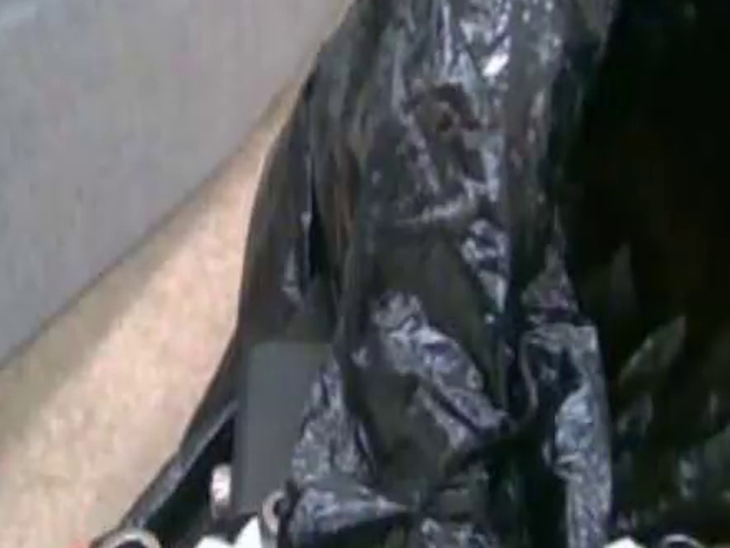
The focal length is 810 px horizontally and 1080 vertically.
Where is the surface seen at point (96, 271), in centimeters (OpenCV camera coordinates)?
(-18.9, -0.2, 55.2)

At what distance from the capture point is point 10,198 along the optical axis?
0.462 meters

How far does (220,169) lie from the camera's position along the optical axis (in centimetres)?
64.8

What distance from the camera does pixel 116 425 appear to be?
1.599 ft

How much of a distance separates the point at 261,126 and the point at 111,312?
20.1 centimetres

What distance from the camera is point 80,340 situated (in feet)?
1.720

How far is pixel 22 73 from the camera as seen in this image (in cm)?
44.0

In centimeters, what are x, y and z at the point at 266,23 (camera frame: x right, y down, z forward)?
(-8.2, -15.3, 65.9)

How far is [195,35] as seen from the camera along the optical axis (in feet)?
1.866

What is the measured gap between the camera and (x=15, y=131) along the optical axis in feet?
1.467

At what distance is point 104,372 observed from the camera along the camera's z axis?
1.679 feet

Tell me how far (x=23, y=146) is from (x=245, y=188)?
20.8 centimetres

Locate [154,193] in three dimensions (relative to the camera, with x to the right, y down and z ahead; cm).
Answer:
(-15.5, -4.4, 58.0)

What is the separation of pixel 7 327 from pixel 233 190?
0.202 meters

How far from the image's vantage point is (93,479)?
1.517 ft
